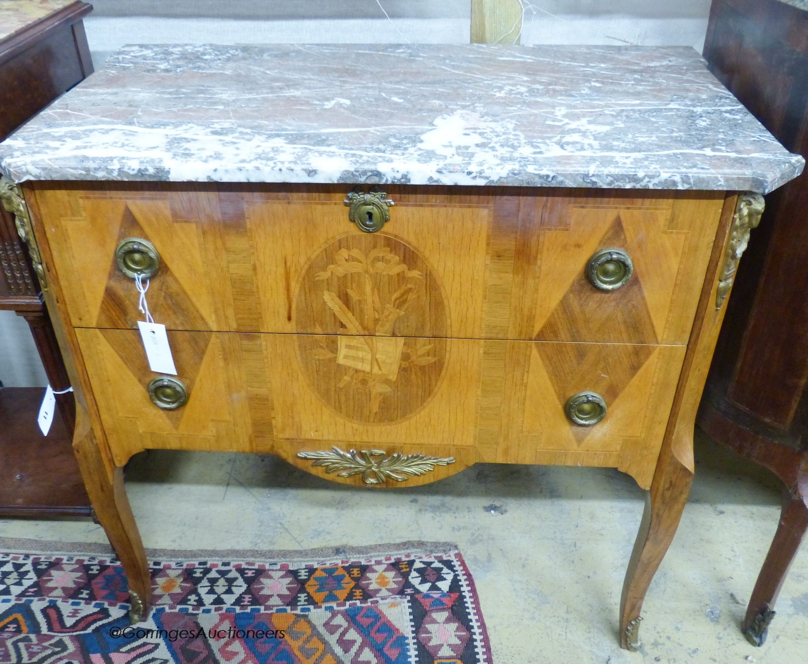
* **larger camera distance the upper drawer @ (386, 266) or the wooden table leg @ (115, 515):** the wooden table leg
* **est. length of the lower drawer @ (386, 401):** 0.8 metres
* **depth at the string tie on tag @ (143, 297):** 1.3 metres
